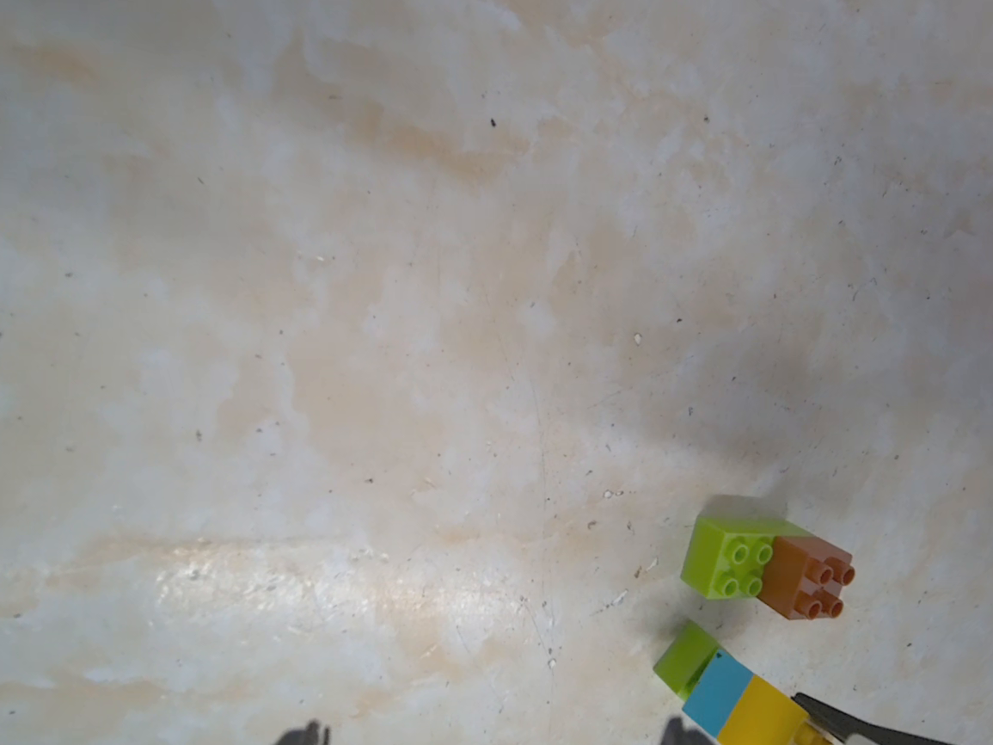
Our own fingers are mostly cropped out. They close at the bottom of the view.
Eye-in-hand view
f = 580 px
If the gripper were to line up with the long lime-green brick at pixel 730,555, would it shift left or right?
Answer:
Right
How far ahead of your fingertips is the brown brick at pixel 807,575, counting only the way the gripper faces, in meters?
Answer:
0.141m
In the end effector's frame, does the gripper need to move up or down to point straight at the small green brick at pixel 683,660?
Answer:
Down
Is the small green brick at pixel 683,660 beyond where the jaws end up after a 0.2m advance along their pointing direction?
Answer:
No
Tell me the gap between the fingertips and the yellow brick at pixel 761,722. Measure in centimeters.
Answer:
19.7cm
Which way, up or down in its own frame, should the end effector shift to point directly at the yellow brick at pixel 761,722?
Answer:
Down
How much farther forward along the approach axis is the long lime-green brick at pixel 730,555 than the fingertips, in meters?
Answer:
0.146m
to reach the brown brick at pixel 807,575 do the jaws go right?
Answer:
Yes
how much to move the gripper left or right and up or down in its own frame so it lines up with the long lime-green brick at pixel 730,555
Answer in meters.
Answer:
0.117m right, then 0.084m down
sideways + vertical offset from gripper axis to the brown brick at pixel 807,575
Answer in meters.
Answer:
0.151m right, then 0.090m down
